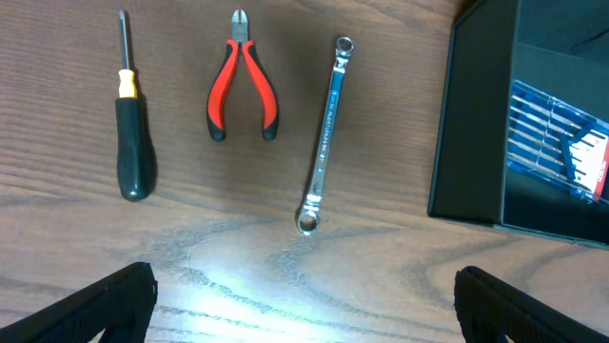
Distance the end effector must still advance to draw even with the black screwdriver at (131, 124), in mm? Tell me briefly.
145 millimeters ahead.
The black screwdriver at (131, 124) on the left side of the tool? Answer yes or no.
Yes
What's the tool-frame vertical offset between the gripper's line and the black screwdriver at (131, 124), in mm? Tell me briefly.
Looks like 5 millimeters up.
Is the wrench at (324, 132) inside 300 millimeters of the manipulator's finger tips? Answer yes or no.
Yes
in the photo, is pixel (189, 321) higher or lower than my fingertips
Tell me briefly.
In the photo, pixel (189, 321) appears lower than the fingertips.
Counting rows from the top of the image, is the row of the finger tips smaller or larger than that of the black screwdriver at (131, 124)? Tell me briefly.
The row number is larger for the finger tips.
